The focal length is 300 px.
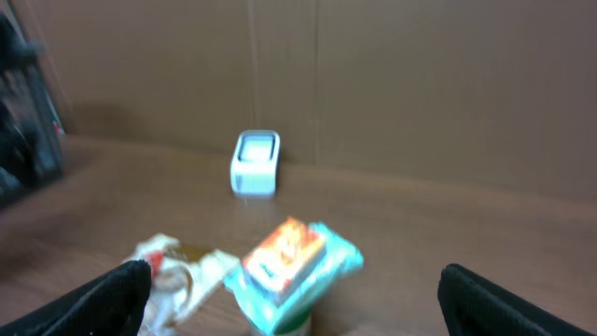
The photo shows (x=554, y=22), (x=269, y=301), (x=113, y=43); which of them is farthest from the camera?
(x=113, y=43)

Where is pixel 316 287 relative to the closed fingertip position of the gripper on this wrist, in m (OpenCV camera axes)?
(0.020, 0.081, 0.195)

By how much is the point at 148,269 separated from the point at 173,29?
72.0cm

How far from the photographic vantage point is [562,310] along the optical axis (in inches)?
14.79

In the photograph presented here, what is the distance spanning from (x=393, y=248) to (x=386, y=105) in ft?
0.956

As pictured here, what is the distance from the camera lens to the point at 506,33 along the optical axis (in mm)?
501

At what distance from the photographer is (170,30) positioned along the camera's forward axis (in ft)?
2.263

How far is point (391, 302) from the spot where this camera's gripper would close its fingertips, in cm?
35.0

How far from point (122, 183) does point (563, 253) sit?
0.830m

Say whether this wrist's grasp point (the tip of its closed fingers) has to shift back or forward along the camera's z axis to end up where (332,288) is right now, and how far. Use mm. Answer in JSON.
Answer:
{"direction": "forward", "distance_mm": 316}

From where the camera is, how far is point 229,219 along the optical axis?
548 mm

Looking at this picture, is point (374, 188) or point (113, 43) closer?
point (374, 188)

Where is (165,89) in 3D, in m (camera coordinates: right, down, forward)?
(-0.332, -0.198, 0.769)

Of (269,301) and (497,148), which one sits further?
(497,148)

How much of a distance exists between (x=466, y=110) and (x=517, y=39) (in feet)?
0.445

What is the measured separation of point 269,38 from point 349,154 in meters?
0.304

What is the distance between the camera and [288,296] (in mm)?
274

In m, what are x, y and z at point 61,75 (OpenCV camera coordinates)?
(-0.674, -0.263, 0.860)

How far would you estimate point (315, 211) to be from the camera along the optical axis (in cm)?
56.7

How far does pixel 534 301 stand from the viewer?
38.6cm

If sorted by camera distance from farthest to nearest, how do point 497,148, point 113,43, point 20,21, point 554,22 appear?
point 20,21
point 113,43
point 497,148
point 554,22

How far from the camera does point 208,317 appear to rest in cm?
37.5

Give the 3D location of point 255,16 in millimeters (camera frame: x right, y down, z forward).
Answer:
(-83, -307, 616)

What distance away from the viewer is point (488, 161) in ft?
1.985

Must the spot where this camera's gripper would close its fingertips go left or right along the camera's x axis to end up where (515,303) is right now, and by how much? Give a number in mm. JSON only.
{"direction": "right", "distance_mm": 49}

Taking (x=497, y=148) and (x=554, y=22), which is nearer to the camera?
(x=554, y=22)

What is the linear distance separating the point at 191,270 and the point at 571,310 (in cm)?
48.8
